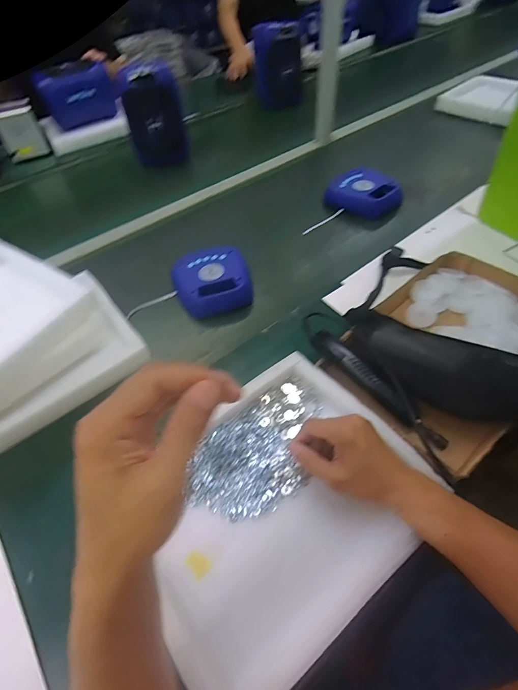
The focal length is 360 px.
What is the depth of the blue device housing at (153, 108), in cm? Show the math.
Endpoints: (142, 63), (166, 168)
True size ≈ 33.4 cm
Apparent size = √((166 - 142)² + (168 - 63)²) = 108 px
Distance = focal length × true size / apparent size = 360 × 33.4 / 108 = 111.3 cm
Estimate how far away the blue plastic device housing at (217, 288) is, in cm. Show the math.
Endpoints: (175, 292), (249, 271)
True size ≈ 16.4 cm
Apparent size = √((249 - 175)² + (292 - 271)²) = 77 px
Distance = focal length × true size / apparent size = 360 × 16.4 / 77 = 76.7 cm
